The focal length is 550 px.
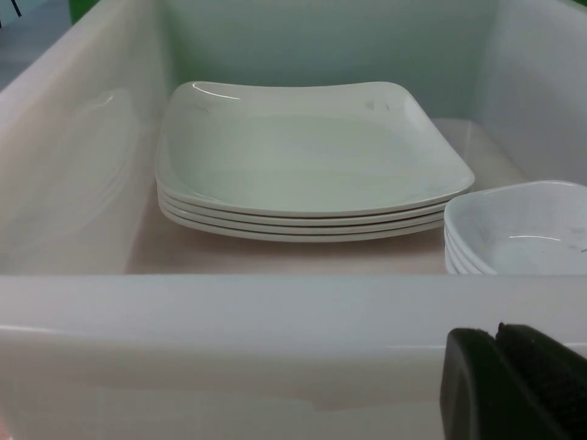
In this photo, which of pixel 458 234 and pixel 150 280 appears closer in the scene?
pixel 150 280

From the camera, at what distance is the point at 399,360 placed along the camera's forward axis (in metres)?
0.134

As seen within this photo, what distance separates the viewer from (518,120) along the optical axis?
0.509 metres

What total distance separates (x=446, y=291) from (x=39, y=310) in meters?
0.109

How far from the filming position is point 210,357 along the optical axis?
137 millimetres

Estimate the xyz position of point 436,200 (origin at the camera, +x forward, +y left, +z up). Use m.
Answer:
(0.377, -0.097, 0.013)

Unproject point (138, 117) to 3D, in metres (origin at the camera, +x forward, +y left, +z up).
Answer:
(0.438, 0.123, 0.082)

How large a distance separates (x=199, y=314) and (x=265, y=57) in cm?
48.0

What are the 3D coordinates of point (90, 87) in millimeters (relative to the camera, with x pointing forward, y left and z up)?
(344, 127, 83)

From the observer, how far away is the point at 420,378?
136mm

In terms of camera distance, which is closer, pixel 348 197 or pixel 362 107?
pixel 348 197

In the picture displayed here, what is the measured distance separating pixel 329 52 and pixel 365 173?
0.613 ft

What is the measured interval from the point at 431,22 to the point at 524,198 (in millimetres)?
268

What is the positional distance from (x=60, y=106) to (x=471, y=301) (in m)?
0.244

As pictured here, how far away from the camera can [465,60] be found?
58.5cm

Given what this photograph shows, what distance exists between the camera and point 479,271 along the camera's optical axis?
0.295 metres

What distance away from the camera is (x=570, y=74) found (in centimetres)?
43.2

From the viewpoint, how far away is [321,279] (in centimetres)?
15.5

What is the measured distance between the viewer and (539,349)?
104 mm

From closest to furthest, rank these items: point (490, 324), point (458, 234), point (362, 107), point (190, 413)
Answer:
point (490, 324)
point (190, 413)
point (458, 234)
point (362, 107)

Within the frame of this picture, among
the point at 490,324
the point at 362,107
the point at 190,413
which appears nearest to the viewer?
the point at 490,324

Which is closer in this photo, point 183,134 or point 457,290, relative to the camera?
point 457,290

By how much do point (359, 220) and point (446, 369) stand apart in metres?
0.259
